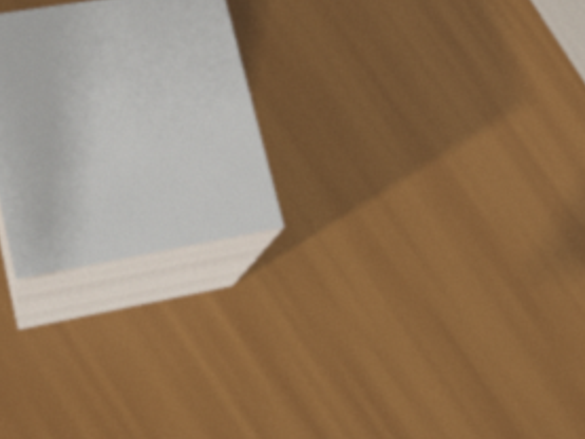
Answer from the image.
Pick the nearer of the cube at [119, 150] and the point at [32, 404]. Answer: The cube at [119, 150], it seems.
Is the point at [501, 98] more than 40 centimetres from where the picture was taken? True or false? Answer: false
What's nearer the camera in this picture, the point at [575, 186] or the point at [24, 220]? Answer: I'd say the point at [24, 220].
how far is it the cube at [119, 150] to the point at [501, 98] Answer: Estimated: 9.1 centimetres.
